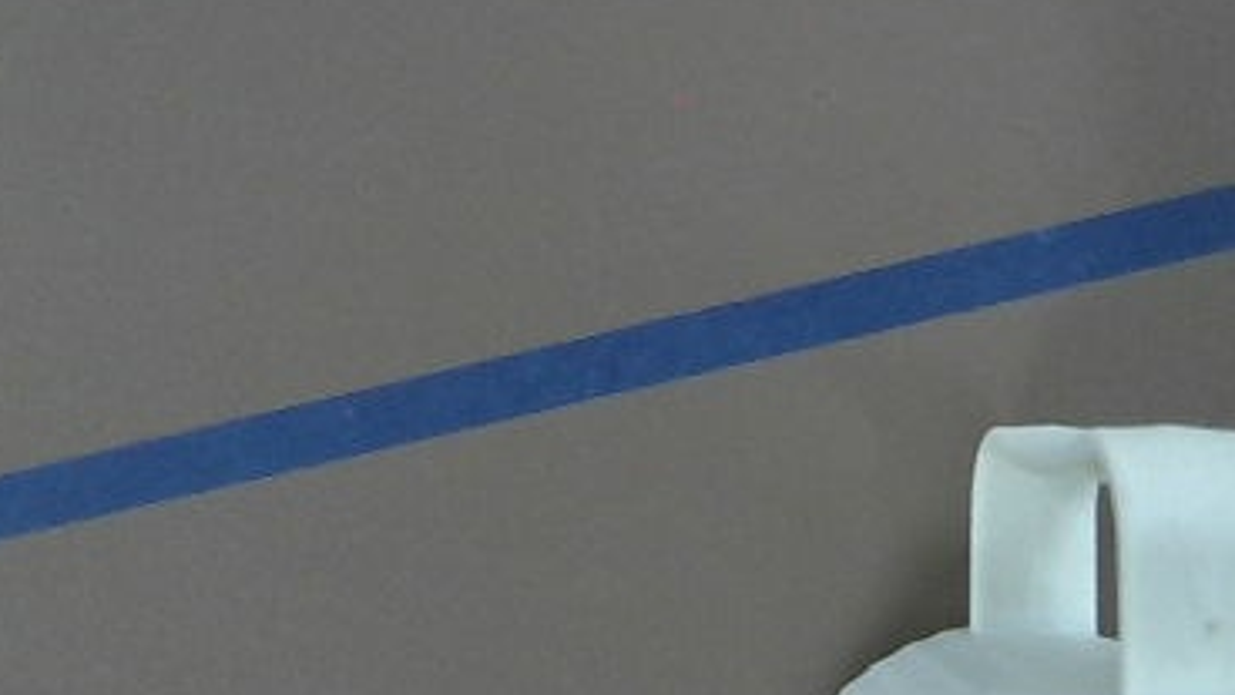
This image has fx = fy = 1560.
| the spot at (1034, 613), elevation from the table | 2.2 centimeters |
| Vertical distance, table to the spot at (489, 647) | 0.0 centimeters |
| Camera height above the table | 24.6 centimeters |
